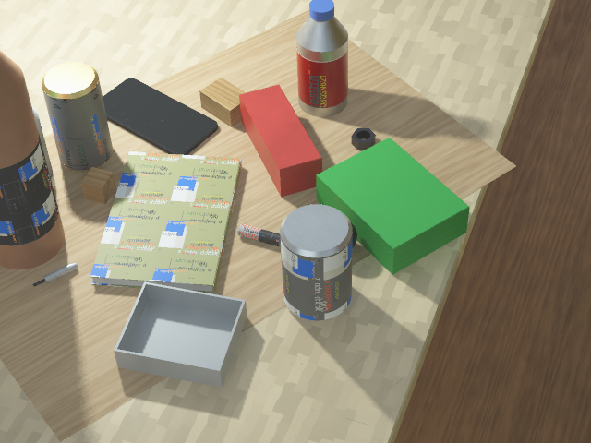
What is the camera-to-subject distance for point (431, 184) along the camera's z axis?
1282 mm

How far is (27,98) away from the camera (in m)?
1.143

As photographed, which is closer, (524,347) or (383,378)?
(383,378)

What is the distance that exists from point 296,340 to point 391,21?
56.5 cm

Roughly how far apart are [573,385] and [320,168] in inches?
31.36

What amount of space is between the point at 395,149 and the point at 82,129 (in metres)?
0.367

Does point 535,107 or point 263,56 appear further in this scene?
point 535,107

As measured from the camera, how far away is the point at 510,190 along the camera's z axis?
2.219m

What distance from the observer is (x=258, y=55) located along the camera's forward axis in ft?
4.991

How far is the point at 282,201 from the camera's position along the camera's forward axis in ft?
4.367

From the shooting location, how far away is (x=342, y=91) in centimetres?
141.6

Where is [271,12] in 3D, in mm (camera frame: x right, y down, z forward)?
(-34, -293, 1588)

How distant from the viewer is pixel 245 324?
3.959 feet

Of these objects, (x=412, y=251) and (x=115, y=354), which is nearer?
(x=115, y=354)

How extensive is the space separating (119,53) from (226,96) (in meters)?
0.202

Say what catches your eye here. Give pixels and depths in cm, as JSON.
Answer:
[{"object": "can", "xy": [78, 115], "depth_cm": 130.8}, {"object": "box", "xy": [393, 204], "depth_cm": 126.2}]

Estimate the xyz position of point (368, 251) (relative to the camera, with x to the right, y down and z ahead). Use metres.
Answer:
(0.082, 0.034, 1.271)

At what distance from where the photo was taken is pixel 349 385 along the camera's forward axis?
114.9 cm
